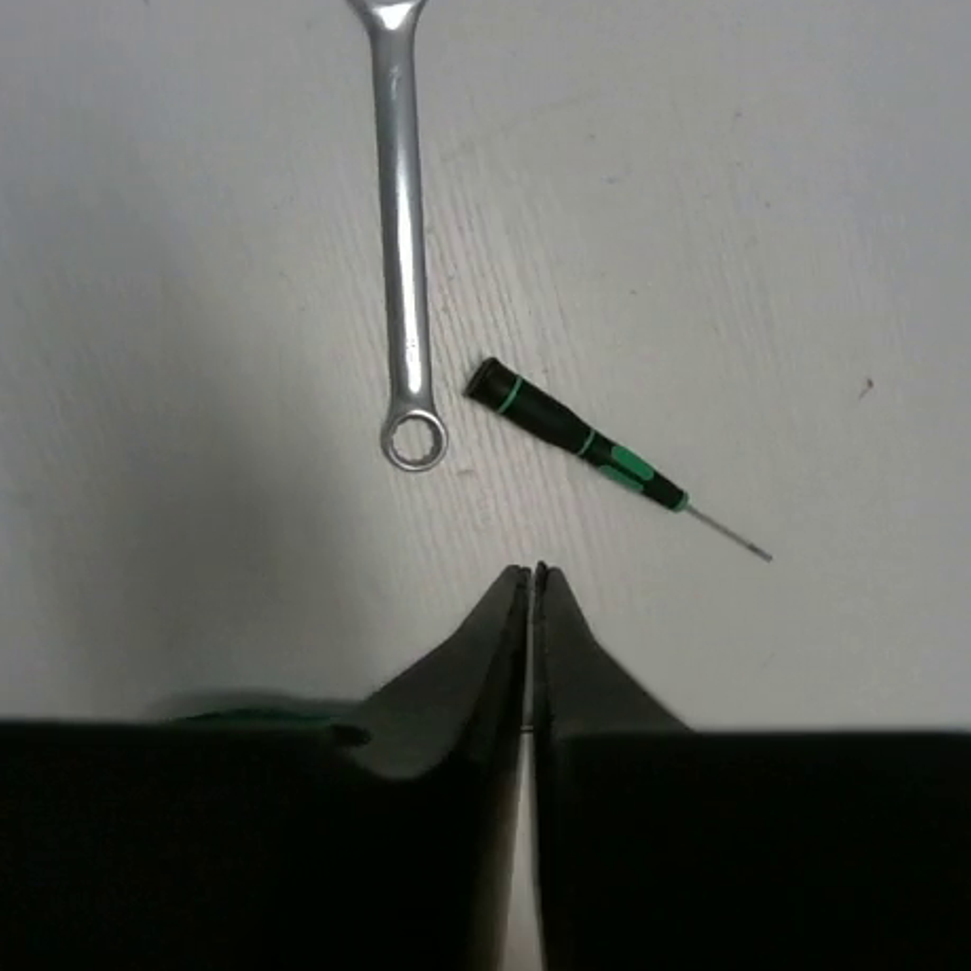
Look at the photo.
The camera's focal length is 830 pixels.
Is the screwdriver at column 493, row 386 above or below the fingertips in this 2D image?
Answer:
Above
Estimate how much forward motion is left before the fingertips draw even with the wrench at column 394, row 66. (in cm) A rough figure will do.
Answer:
22 centimeters
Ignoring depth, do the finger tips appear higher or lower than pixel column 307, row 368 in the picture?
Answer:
Lower
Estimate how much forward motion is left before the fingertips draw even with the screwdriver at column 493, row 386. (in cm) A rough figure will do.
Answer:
14 centimeters
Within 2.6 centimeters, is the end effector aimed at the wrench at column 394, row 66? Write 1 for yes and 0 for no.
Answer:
0
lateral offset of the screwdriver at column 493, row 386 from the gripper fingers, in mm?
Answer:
Left 22 millimeters
